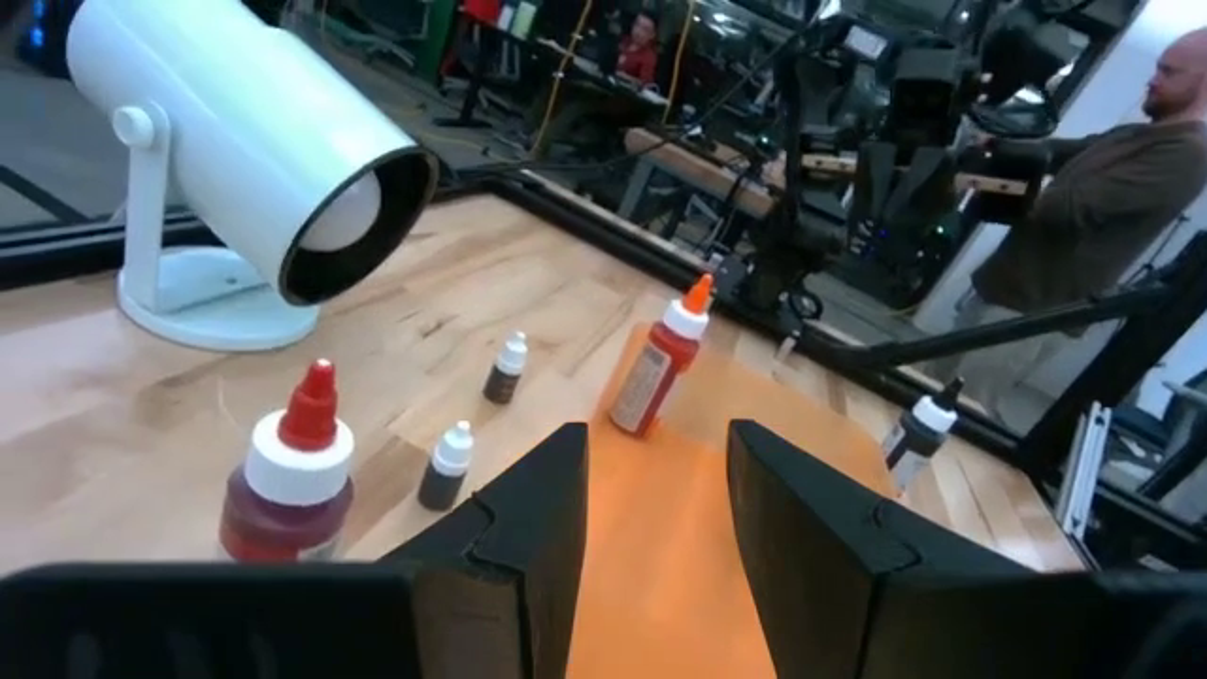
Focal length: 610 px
Is the orange-tipped bottle near (672, 346) to the left or right of the red bottle near (287, 502) in the image?
Answer: Right
To be at the orange-tipped bottle near (672, 346), must the red bottle near (287, 502) go farther from the camera or closer to it?
Answer: Farther
Ignoring left and right, is the red bottle near (287, 502) up or down from the orange-tipped bottle near (672, 346) in the picture?
Answer: Down
Can you tell me if the orange-tipped bottle near (672, 346) is narrow enough for a gripper that opens to 52 millimetres?
Answer: Yes
